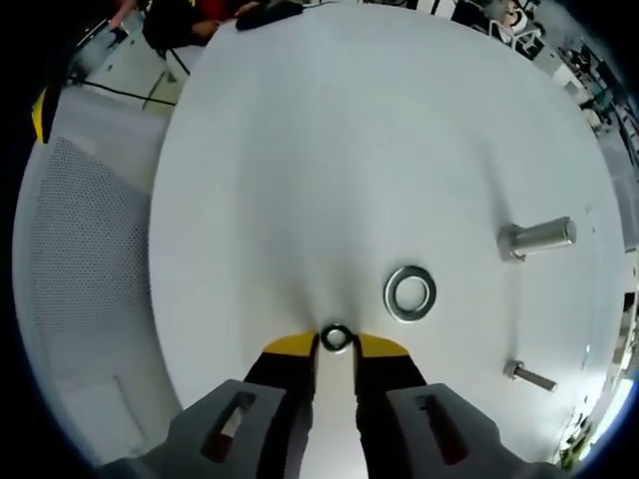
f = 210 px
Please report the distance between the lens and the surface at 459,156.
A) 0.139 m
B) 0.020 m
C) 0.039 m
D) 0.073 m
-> A
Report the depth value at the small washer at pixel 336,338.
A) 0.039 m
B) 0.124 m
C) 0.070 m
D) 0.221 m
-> B
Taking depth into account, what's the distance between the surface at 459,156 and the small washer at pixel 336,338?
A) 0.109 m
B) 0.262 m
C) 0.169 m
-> C
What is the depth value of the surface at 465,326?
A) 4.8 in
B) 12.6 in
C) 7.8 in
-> A
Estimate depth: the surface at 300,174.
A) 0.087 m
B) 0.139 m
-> B
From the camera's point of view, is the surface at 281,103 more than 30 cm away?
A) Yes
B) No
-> B
